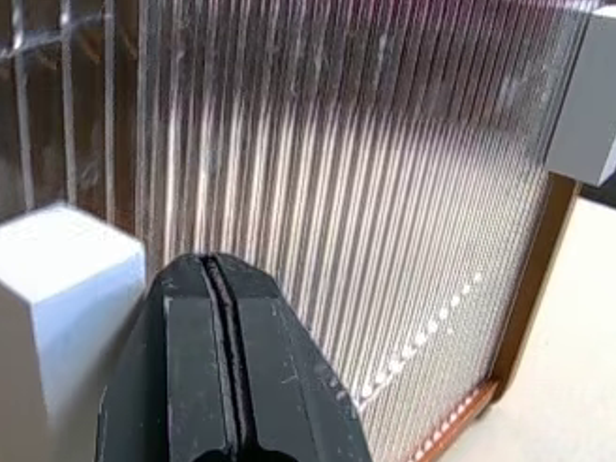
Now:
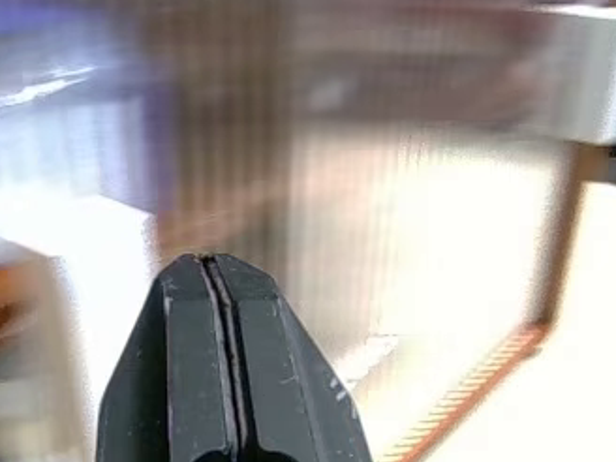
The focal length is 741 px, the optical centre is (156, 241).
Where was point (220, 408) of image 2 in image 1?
on the gripper
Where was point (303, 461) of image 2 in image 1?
on the gripper
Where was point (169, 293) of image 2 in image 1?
on the gripper
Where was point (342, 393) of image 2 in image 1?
on the gripper
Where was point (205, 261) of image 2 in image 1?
on the gripper
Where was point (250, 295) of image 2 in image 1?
on the gripper
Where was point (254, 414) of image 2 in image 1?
on the gripper
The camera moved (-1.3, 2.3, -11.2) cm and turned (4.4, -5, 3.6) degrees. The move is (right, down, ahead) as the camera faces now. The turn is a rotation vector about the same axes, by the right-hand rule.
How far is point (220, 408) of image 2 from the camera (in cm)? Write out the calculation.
In image 1: it moves with the camera, so can't triangulate
Estimated depth ≈ 7.3 cm
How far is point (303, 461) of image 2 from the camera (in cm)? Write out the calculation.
In image 1: it moves with the camera, so can't triangulate
Estimated depth ≈ 6.8 cm
